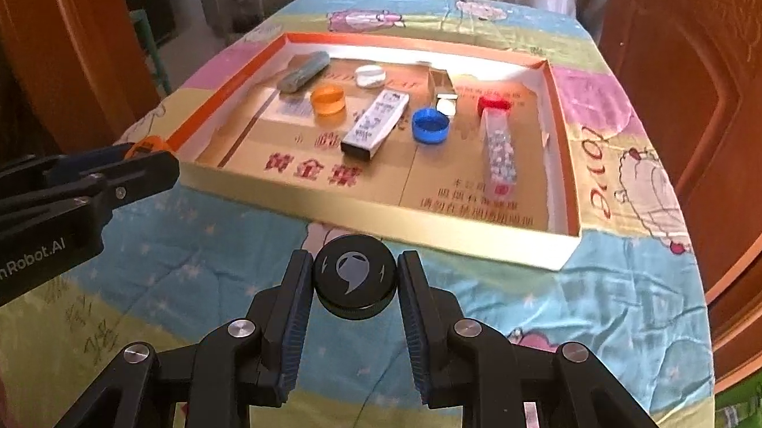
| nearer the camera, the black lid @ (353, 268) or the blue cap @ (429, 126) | black lid |
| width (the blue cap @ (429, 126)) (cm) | 3 |
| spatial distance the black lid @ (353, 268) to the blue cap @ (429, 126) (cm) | 18 |
